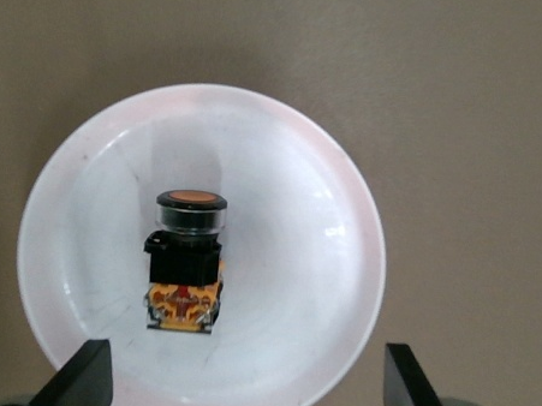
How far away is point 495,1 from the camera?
23.4 cm

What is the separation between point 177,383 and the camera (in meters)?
0.26

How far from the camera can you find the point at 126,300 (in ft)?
0.83

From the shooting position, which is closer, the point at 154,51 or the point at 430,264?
the point at 154,51

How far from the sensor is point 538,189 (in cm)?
25.1

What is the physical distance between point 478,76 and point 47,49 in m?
0.22

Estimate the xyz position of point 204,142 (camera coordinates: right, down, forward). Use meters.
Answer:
(-0.033, -0.031, 0.237)

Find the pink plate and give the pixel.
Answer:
(298,257)

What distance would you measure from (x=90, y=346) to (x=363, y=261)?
0.475 feet

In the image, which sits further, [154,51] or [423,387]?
[154,51]

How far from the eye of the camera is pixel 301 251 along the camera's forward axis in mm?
248

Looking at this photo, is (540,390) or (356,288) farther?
(540,390)

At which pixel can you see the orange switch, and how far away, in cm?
(186, 257), 22.5 cm

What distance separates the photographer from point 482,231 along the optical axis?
254 millimetres

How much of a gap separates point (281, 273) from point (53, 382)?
0.14 meters

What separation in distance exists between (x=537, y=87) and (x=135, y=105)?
0.689ft

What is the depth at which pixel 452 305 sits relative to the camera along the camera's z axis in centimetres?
26.1

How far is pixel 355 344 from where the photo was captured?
0.25 meters

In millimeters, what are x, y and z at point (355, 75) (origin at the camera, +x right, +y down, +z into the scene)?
(44, -67, 239)
